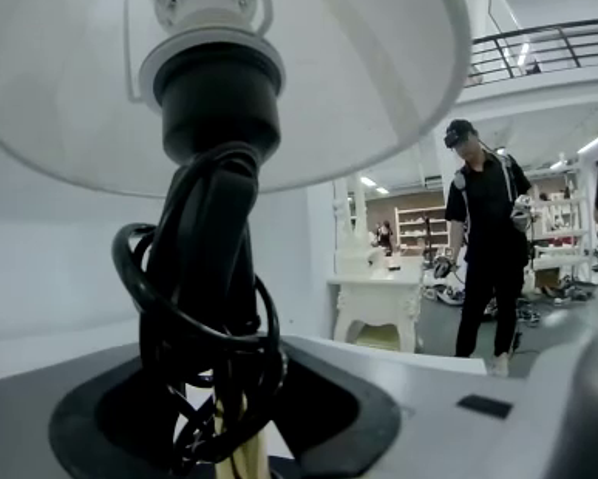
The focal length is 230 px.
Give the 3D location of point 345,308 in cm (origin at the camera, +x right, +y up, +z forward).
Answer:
(27.2, -38.9, 137.1)

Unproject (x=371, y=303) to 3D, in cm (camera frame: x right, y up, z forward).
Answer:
(39.7, -34.1, 129.2)

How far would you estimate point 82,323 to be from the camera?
30.5 cm

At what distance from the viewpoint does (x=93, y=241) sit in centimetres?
33.1

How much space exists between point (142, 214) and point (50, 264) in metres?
0.220

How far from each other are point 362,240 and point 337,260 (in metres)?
0.490

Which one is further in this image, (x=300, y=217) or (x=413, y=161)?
(x=413, y=161)

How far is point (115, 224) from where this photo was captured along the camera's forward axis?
1.214 ft

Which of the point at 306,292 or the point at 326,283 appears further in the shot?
the point at 326,283

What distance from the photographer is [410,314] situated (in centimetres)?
118.3

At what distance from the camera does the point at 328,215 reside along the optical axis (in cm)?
144.0

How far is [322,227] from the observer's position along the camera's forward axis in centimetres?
134.0

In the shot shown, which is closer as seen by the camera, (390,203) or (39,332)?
(39,332)

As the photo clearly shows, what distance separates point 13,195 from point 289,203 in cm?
59.4

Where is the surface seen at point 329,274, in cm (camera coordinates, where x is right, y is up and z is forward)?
(18.3, -20.3, 141.7)

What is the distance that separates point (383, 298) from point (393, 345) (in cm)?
29.5

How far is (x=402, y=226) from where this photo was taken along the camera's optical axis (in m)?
5.367

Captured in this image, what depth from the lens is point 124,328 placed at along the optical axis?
1.219 ft

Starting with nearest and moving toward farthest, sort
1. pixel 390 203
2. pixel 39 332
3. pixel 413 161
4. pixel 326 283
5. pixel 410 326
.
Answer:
pixel 39 332
pixel 410 326
pixel 326 283
pixel 413 161
pixel 390 203

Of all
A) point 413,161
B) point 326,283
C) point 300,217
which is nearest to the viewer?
point 300,217

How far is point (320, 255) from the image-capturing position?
1305mm

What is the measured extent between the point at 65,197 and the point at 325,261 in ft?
4.042

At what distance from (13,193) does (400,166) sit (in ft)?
19.033
